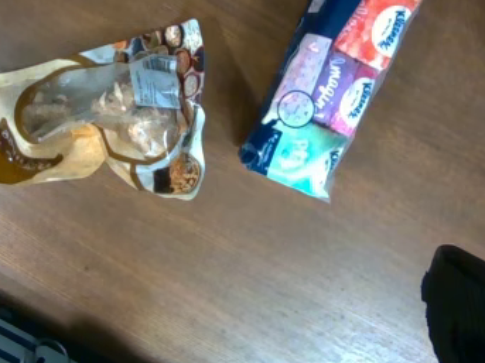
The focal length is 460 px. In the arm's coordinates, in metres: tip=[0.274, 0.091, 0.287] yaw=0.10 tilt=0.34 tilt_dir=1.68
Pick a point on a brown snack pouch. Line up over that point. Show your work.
Brown snack pouch: at (98, 106)
Going straight down, the gripper lands at: (194, 119)
Gap right in the picture ≈ -0.075 m
Gap up in the picture ≈ 0.007 m
Picture right, in the arm's axes = (cos(yaw), sin(yaw)) = (cos(0.10), sin(0.10)) = (0.995, 0.100)
Picture up, in the arm's axes = (-sin(yaw), cos(yaw)) = (-0.100, 0.995)
Move = gap right × picture right + gap up × picture up = -0.075 × (0.995, 0.100) + 0.007 × (-0.100, 0.995) = (-0.075, -0.001) m
Goal = tip + move = (0.274, 0.091) + (-0.075, -0.001) = (0.199, 0.090) m
Distance to move = √((-0.075)² + (-0.001)²) = 0.075 m
Already lined up (within 0.02 m)? 0.075 ≥ 0.02, so no
